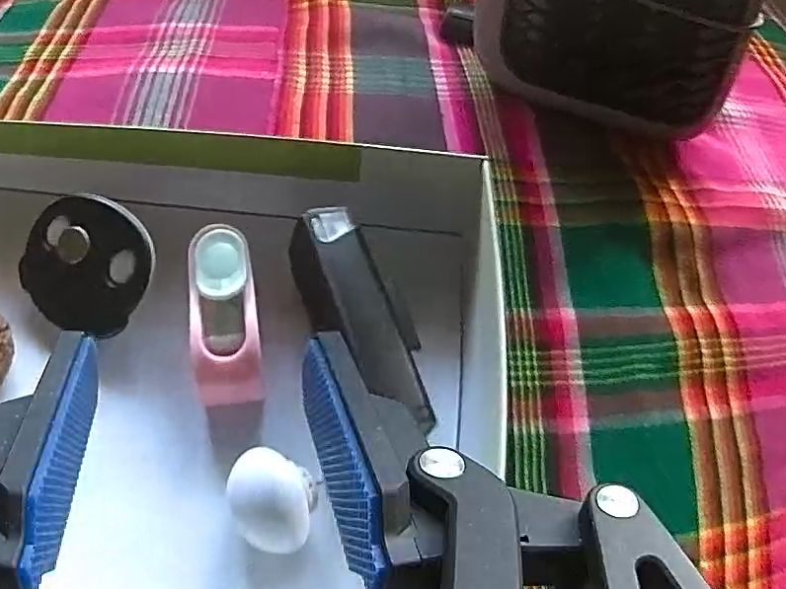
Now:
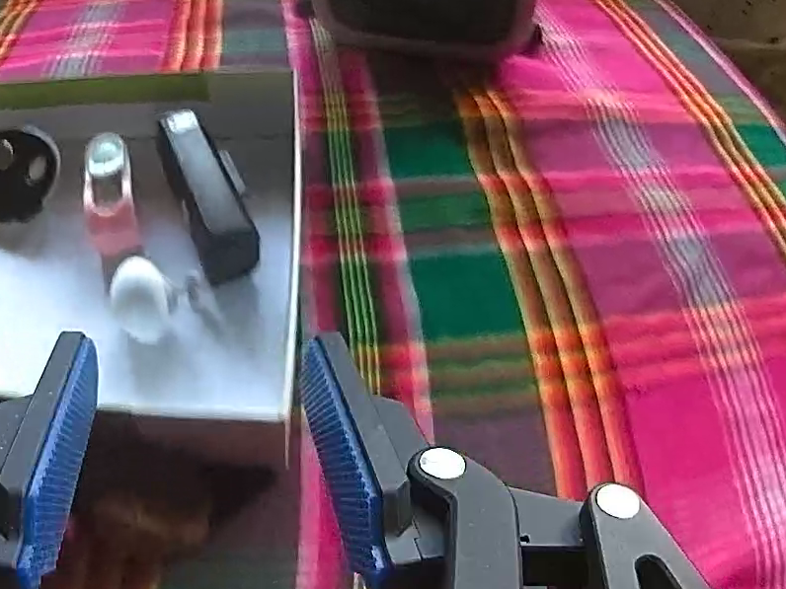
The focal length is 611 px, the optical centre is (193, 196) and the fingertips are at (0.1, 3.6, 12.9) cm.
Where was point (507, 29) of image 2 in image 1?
[705, 108]
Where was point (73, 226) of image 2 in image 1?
[165, 346]
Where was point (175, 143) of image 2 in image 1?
[323, 258]
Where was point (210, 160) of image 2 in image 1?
[374, 296]
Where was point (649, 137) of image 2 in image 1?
out of view
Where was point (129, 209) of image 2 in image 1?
[255, 354]
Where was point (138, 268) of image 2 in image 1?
[272, 466]
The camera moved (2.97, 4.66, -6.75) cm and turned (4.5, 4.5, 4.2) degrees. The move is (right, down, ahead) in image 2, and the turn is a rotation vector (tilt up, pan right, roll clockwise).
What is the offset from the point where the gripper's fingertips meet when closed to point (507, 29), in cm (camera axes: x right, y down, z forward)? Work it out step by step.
Match in image 1: (705, 108)
Lens distortion: too large to triangulate
Depth by eye ≈ 25.6 cm
Right of the camera ≈ 15.0 cm
Down from the camera ≈ -8.0 cm
Offset = (right, down, depth) - fingertips = (15.0, -8.0, 25.6) - (0.1, 3.6, 12.9) = (14.9, -11.6, 12.7) cm
Would closing now pinch that exact spot? no
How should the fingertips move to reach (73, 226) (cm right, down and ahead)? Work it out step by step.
Match in image 1: (165, 346)
Lens distortion: small
Corrected for the turn = (165, 346) rotated by (-4.5, -4.5, -4.2) degrees = (129, 403)
Disparity in y = 403 - 226 = 177 px
Pixels from centre = 403 - 196 = 207 px
Depth = (focal length * move down - pixels from centre * move ahead) / disparity = (611 * 4.66 - 207 * (-6.75)) / 177 = (2847.26 - (-1397.25)) / 177 = 4244.51 / 177 = 24.0 cm
Right of the camera = (x - centre x) * depth / focal length = (73 - 193) * 24.0 / 611 = -4.7 cm
Down from the camera = (y - centre y) * depth / focal length = (226 - 196) * 24.0 / 611 = 1.2 cm
Offset = (right, down, depth) - fingertips = (-4.7, 1.2, 24.0) - (0.1, 3.6, 12.9) = (-4.8, -2.4, 11.1) cm
Would closing now pinch that exact spot? no
